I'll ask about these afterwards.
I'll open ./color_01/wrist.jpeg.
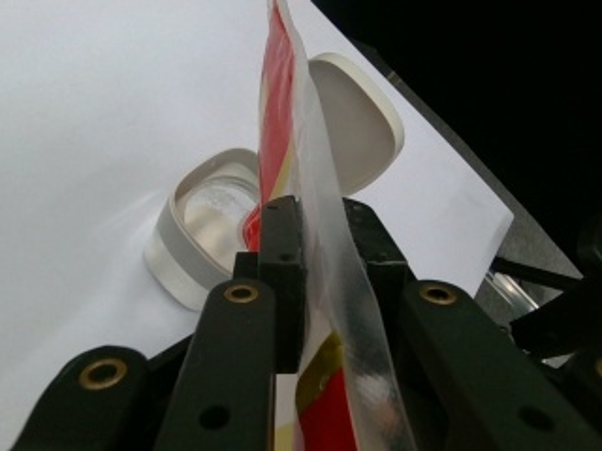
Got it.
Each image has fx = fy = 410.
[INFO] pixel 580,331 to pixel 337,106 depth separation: 27 centimetres.
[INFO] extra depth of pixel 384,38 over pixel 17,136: 92 centimetres.
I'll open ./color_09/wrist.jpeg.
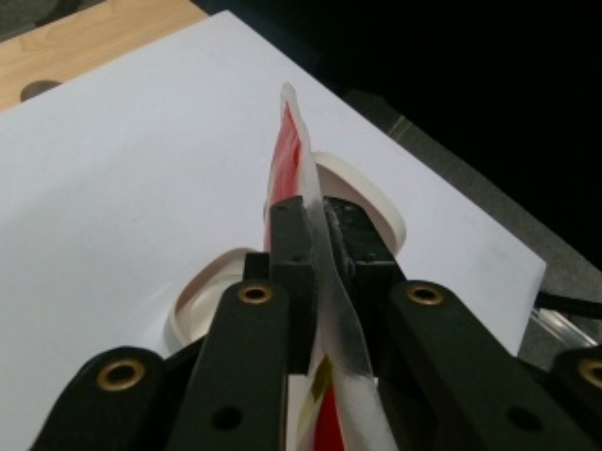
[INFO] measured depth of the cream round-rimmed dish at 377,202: 20 centimetres.
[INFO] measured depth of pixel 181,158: 38 centimetres.
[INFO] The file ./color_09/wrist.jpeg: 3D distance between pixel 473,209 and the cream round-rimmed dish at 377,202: 33 centimetres.
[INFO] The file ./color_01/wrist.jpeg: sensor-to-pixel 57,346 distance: 25 centimetres.
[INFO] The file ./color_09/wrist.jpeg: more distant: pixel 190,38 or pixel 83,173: Pixel 190,38.
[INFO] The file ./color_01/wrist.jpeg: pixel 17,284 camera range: 25 centimetres.
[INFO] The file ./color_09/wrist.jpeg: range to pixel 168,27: 49 centimetres.
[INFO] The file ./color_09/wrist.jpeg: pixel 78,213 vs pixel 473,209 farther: Pixel 473,209.
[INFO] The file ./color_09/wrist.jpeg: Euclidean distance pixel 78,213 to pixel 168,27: 29 centimetres.
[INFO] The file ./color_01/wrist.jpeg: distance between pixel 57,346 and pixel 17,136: 16 centimetres.
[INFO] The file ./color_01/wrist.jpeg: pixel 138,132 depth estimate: 33 centimetres.
